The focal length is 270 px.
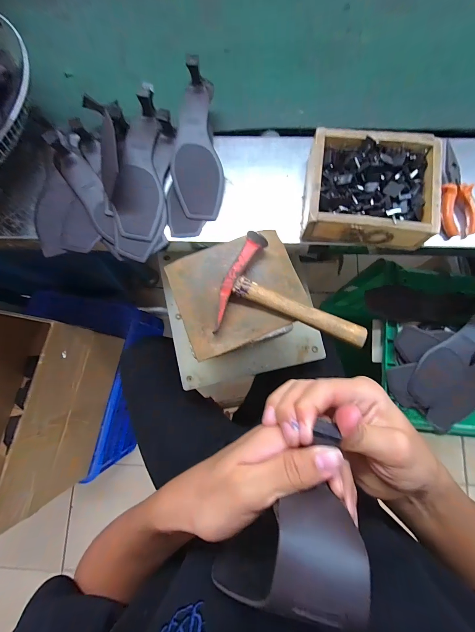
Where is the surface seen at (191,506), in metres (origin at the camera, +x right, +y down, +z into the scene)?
(-0.032, 0.131, 0.186)

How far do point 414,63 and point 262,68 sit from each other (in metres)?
0.29

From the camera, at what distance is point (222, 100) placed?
0.52m

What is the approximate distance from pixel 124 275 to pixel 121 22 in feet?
2.46

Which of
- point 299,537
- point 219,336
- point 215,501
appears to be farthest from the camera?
point 219,336

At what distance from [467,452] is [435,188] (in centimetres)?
123.1

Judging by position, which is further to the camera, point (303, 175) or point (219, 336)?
point (303, 175)

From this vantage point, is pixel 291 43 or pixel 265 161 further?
pixel 291 43

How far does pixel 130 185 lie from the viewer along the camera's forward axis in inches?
17.21

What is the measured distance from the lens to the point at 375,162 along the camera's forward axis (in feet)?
1.29

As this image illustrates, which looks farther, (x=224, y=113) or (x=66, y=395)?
(x=66, y=395)

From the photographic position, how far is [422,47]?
525 millimetres

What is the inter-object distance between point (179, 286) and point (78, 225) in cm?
26.0

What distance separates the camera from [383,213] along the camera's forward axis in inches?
14.77

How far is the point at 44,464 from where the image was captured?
63.9cm

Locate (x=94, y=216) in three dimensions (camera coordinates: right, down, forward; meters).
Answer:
(-0.233, -0.163, 0.439)

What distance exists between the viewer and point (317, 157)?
400 mm

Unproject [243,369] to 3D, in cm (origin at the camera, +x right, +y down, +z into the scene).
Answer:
(1.2, 10.5, 52.4)

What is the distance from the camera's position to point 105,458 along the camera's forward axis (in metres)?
0.90

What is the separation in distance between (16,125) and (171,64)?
1.052ft

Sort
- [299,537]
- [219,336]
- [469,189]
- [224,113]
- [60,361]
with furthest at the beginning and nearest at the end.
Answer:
[60,361], [224,113], [469,189], [219,336], [299,537]

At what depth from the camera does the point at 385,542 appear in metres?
0.22

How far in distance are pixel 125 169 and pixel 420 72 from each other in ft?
1.90
